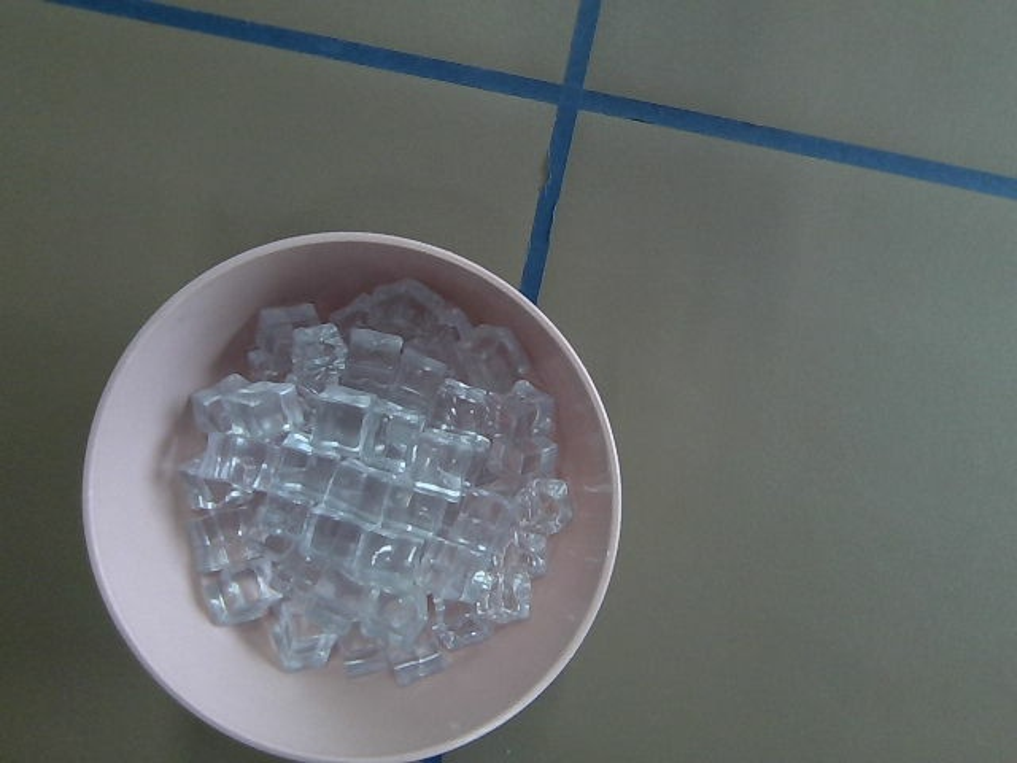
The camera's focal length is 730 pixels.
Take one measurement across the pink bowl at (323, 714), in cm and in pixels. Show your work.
True size ≈ 20.2 cm
Edges: (85, 497), (620, 497)
Size in the image = 620 - 85 = 535 px
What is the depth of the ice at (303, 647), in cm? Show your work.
True size ≈ 2.7 cm
Edges: (275, 627), (325, 662)
Size in the image = sqrt((325 - 275)^2 + (662 - 627)^2) = 61 px
Distance from the camera = focal length * true size / size in the image = 730 * 2.7 / 61 = 32.3 cm
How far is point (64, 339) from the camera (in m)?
0.370
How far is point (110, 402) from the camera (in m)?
0.275
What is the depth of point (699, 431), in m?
0.369
